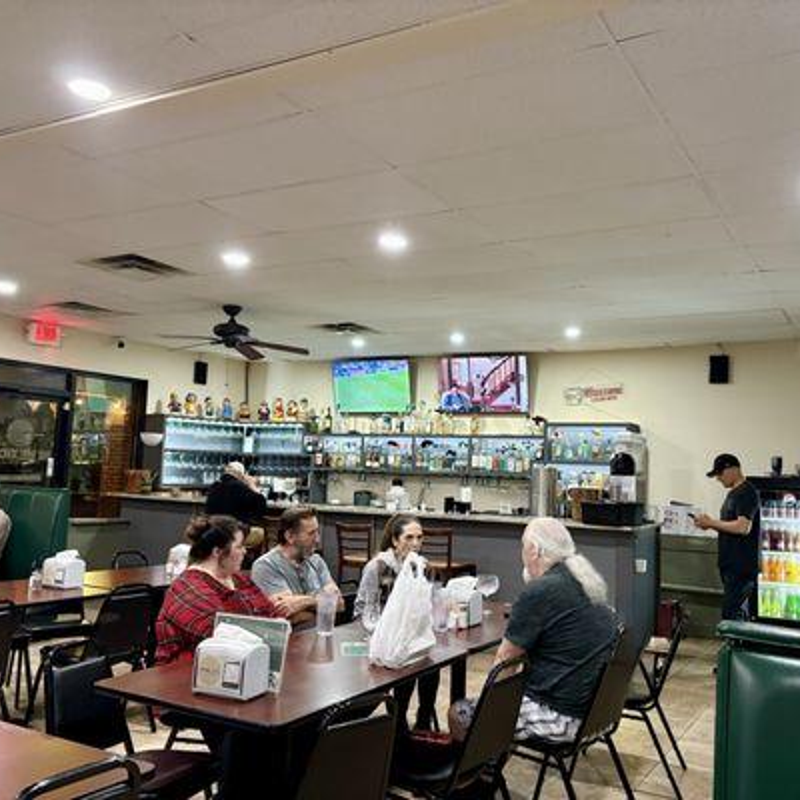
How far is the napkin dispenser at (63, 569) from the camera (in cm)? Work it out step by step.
Endpoints: (41, 569), (85, 569)
Actual size ≈ 26.2 cm
Size in pixels = 85 − 41 = 44 px
Focal length ≈ 800 px
Distance = focal length × actual size ÷ size in pixels = 800 × 26.2 ÷ 44 = 476.4 cm
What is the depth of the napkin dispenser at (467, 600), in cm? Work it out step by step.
Endpoints: (466, 575), (467, 626)
Actual size ≈ 25.2 cm
Size in pixels = √((467 − 466)² + (626 − 575)²) = 51 px
Distance = focal length × actual size ÷ size in pixels = 800 × 25.2 ÷ 51 = 395.3 cm
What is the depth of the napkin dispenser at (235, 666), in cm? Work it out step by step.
Endpoints: (192, 662), (270, 662)
Actual size ≈ 25.0 cm
Size in pixels = 270 − 192 = 78 px
Distance = focal length × actual size ÷ size in pixels = 800 × 25.0 ÷ 78 = 256.4 cm
